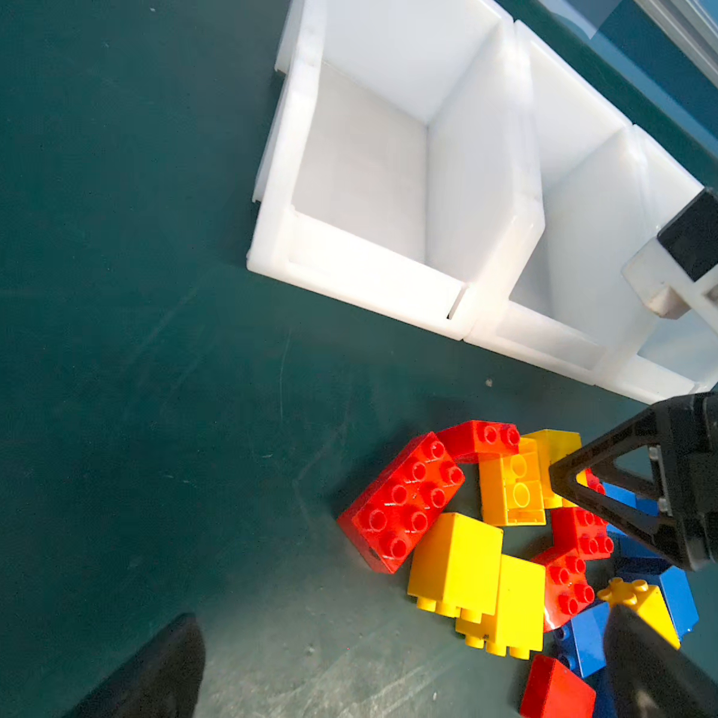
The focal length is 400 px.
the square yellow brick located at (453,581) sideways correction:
Right by 2.5cm.
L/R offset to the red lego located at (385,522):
Left by 0.6cm.
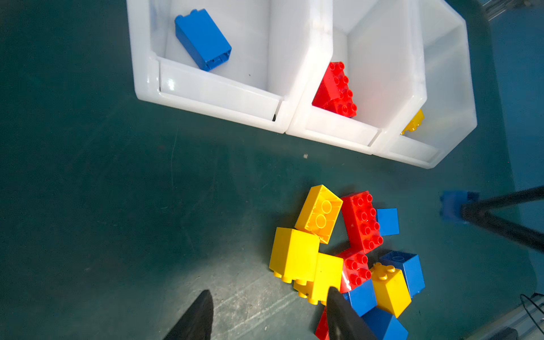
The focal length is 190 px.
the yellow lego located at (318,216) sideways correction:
Right by 5.1cm.
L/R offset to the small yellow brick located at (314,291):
Right by 4.2cm.
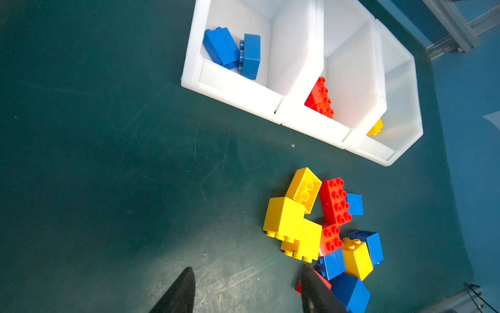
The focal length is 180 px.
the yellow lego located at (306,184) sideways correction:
Right by 7.7cm.
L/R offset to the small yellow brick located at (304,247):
Right by 6.6cm.
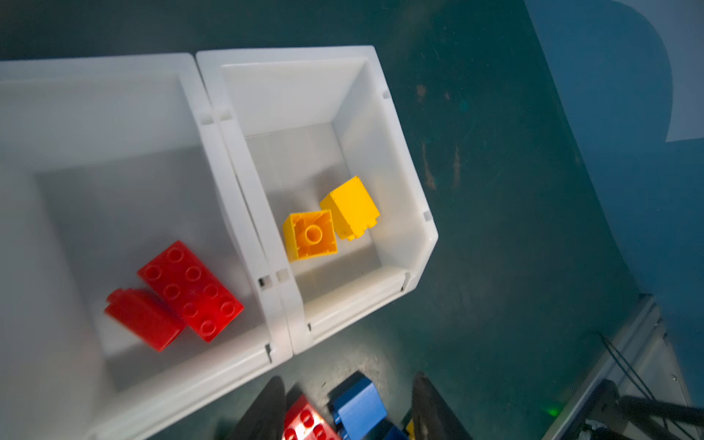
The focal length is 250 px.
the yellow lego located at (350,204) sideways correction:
Right by 0.4cm.
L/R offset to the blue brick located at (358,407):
Right by 1.0cm.
